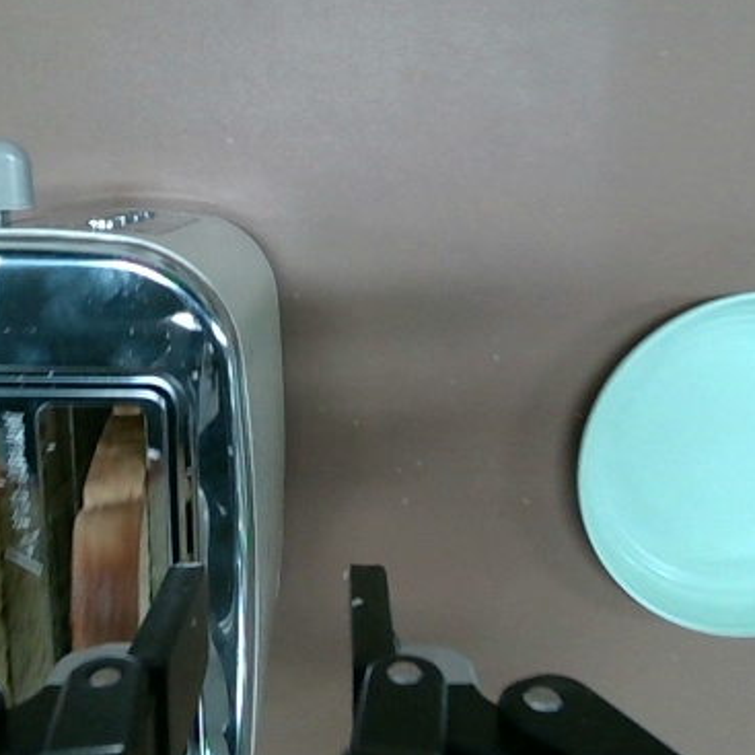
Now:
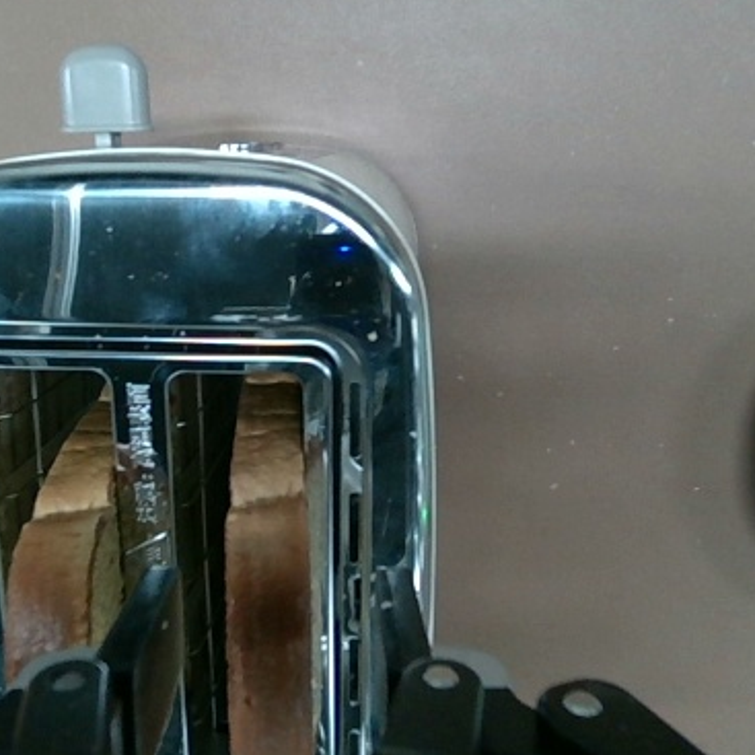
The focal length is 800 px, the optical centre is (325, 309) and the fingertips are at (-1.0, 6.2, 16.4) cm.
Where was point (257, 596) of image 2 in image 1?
[97, 583]
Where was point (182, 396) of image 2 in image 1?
[55, 423]
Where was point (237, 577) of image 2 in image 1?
[82, 566]
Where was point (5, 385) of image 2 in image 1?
out of view
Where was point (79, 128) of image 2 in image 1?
out of view
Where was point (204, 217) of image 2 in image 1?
[63, 284]
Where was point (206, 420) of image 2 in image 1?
[79, 443]
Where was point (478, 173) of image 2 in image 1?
[331, 233]
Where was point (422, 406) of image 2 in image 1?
[239, 431]
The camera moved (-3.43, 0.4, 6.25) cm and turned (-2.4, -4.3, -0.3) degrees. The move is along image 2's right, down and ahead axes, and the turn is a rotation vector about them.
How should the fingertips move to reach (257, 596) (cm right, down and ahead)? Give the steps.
Match in image 1: (97, 583)
Lens distortion: small
Without the rotation = (97, 583) rotated by (2.4, 4.3, 0.3) degrees = (162, 540)
Disparity in x = 162 − 257 = -95 px
Pixels from centre = 162 − 325 = -163 px
Depth = (focal length × move right − pixels from centre × move ahead) ÷ disparity = (800 × (-3.43) − (-163) × 6.25) ÷ (-95) = (-2744 − (-1018.75)) ÷ (-95) = -1725.25 ÷ (-95) = 18.2 cm
Right of the camera = (x − centre x) × depth ÷ focal length = (257 − 325) × 18.2 ÷ 800 = -1.5 cm
Down from the camera = (y − centre y) × depth ÷ focal length = (596 − 309) × 18.2 ÷ 800 = 6.5 cm
Offset = (right, down, depth) − fingertips = (-1.5, 6.5, 18.2) − (-1.0, 6.2, 16.4) = (-0.5, 0.3, 1.8) cm
Between the fingers? no
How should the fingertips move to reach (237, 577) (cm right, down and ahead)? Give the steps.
Match in image 1: (82, 566)
Lens distortion: small
Without the rotation = (82, 566) rotated by (2.4, 4.3, 0.3) degrees = (148, 524)
Disparity in x = 148 − 237 = -89 px
Pixels from centre = 148 − 325 = -177 px
Depth = (focal length × move right − pixels from centre × move ahead) ÷ disparity = (800 × (-3.43) − (-177) × 6.25) ÷ (-89) = (-2744 − (-1106.25)) ÷ (-89) = -1637.75 ÷ (-89) = 18.4 cm
Right of the camera = (x − centre x) × depth ÷ focal length = (237 − 325) × 18.4 ÷ 800 = -2.0 cm
Down from the camera = (y − centre y) × depth ÷ focal length = (577 − 309) × 18.4 ÷ 800 = 6.2 cm
Offset = (right, down, depth) − fingertips = (-2.0, 6.2, 18.4) − (-1.0, 6.2, 16.4) = (-1.0, 0.0, 2.0) cm
Between the fingers? no
